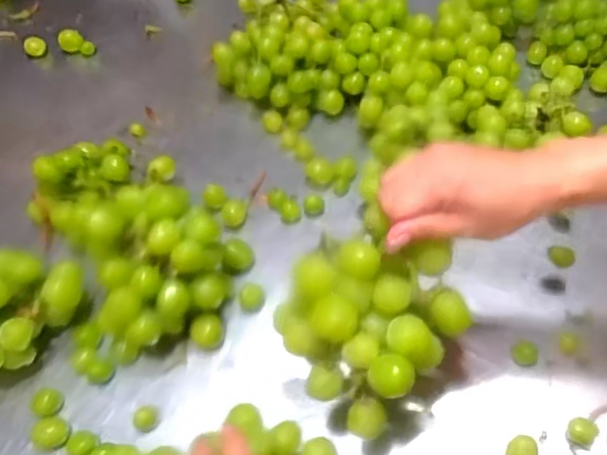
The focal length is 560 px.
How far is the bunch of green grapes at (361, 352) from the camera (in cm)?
36.6
